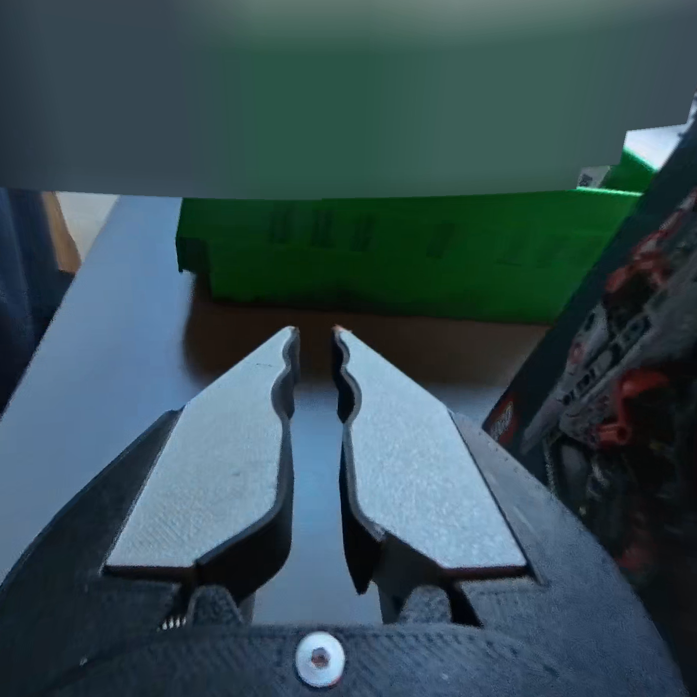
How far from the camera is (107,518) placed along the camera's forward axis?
6.6 cm

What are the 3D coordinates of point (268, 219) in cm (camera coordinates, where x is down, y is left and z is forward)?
(-7.0, 4.4, 22.8)

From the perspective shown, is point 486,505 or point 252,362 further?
point 252,362

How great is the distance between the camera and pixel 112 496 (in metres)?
0.070

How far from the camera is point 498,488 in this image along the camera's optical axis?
0.078 m

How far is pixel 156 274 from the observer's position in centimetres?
28.3

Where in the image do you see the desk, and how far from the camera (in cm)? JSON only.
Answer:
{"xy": [45, 440], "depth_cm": 18.1}

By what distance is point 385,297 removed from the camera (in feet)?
0.922

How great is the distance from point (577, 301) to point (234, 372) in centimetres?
13.3

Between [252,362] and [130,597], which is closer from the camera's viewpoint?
[130,597]

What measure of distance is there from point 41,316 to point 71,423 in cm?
10.4

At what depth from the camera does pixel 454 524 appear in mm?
70

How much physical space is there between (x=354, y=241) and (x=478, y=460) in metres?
0.183

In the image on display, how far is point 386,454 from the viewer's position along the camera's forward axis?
8.4 centimetres

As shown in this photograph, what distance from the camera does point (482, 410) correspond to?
0.247 m

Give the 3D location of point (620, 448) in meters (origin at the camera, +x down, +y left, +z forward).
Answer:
(0.028, -0.076, 0.122)

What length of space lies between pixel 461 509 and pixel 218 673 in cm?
4.5
